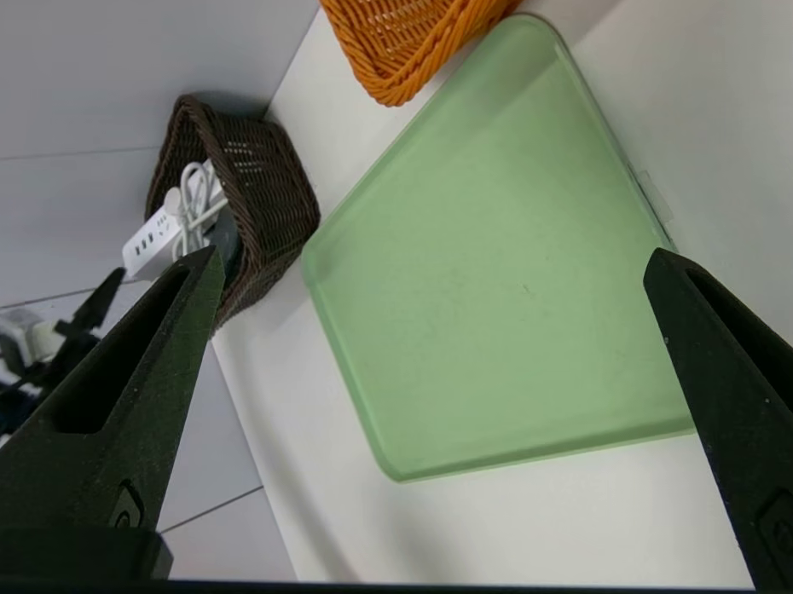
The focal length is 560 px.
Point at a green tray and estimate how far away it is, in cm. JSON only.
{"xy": [476, 256], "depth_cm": 41.4}
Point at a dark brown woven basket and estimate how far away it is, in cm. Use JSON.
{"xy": [245, 143], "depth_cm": 54.9}
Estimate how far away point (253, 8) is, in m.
0.478
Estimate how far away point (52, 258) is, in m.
0.755
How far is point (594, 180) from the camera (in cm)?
32.5
